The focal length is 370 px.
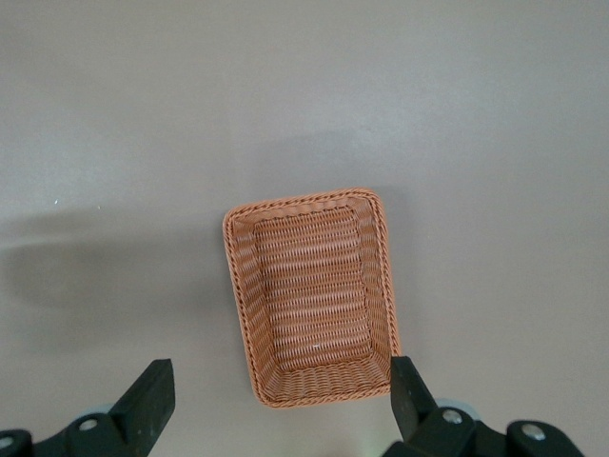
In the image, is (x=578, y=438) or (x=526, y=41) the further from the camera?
(x=578, y=438)

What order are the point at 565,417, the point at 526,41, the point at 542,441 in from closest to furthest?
the point at 542,441, the point at 526,41, the point at 565,417

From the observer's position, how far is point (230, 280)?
0.63m

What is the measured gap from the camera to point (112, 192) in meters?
0.62

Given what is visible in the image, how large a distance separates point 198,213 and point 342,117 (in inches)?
11.16

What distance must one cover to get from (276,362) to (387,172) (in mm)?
381

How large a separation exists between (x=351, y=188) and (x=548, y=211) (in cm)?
33.3

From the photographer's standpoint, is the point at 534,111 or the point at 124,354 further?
the point at 124,354

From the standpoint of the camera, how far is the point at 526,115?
1.879 ft

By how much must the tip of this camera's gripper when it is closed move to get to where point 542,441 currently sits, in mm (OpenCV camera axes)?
(69, -7, -73)

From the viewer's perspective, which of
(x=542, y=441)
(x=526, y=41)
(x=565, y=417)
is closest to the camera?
(x=542, y=441)

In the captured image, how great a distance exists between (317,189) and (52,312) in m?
0.52

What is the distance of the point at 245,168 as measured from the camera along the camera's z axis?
1.974 feet

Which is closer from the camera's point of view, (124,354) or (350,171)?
(350,171)

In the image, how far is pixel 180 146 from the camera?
0.60 metres

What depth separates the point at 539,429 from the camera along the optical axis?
0.09 metres

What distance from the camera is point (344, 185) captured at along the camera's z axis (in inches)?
23.66

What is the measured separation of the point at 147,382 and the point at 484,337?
2.098 feet

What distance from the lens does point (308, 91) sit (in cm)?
57.8

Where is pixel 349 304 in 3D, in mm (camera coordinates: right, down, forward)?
(73, 127, 634)

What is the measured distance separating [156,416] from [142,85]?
0.58 meters

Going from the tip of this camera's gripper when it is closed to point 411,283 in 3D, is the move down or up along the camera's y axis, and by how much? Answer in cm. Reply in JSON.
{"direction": "down", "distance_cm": 3.1}

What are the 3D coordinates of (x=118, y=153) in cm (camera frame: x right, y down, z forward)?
(-31.1, -12.6, 60.4)

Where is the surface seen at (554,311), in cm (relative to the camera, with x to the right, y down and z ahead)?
(42.3, 14.0, 62.4)

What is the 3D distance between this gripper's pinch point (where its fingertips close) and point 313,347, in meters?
0.51

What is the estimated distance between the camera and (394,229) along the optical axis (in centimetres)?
61.0

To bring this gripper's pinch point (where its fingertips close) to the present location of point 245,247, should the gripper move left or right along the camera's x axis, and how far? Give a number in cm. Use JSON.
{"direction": "left", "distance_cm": 9.0}
